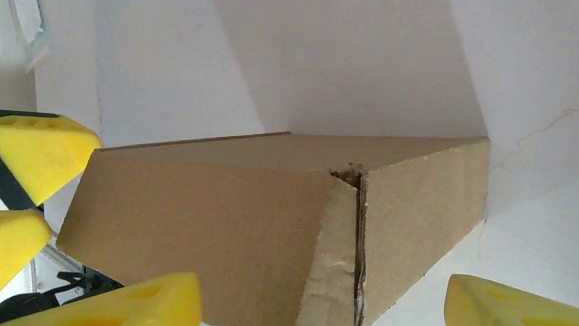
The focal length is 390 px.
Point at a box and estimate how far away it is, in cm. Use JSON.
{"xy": [305, 232], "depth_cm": 10.3}
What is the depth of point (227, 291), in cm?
11.2
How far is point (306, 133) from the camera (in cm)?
30.3
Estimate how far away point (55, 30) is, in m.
0.54
